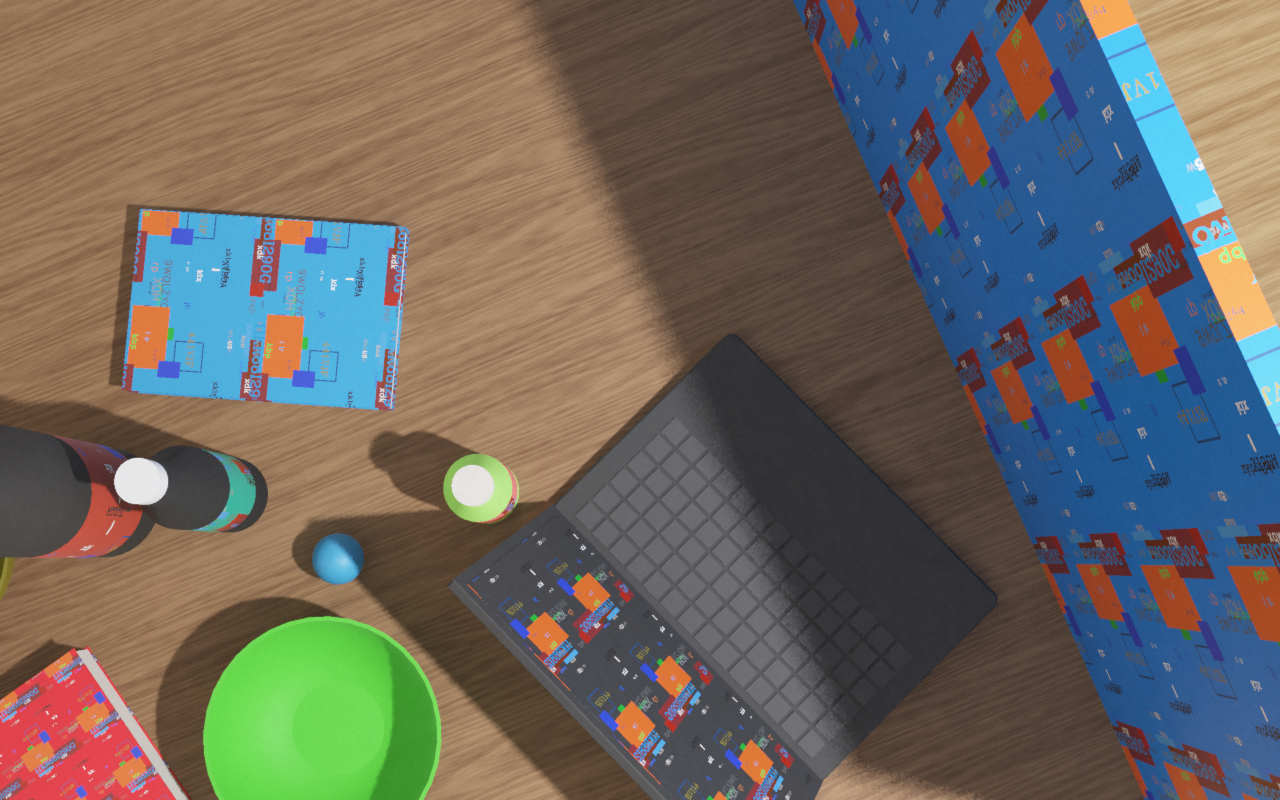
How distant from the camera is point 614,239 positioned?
4.223 ft

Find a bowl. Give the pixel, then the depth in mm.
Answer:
(322,717), 1247 mm

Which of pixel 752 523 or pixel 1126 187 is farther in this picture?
pixel 752 523

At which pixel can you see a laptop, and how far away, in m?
(727, 592), 1.245 m

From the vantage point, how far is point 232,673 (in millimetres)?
1198

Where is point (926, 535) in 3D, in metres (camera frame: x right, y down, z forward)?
(0.225, 0.106, 1.250)

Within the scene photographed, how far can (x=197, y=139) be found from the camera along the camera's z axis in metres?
1.298

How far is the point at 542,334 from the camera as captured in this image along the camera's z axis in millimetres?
1280

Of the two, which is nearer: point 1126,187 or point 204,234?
point 1126,187

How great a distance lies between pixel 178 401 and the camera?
4.188 feet

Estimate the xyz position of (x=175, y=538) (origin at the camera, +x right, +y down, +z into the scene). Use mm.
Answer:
(-370, 110, 1266)

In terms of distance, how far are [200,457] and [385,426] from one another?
18.4cm

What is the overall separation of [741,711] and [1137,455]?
421 mm

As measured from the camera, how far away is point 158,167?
1296 millimetres

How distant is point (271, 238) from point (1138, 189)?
0.738m

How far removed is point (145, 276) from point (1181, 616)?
0.817 meters

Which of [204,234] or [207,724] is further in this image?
[204,234]

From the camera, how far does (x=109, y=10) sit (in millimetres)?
1309

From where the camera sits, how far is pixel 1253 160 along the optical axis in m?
2.233
